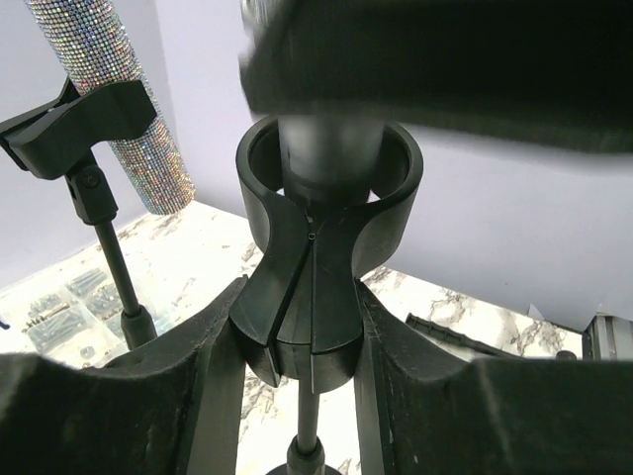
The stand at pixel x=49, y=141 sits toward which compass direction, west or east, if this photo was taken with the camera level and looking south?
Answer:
East.
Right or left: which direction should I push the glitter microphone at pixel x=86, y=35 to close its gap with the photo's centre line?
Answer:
Right.
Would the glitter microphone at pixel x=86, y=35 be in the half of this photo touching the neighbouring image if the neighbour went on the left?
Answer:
Yes.
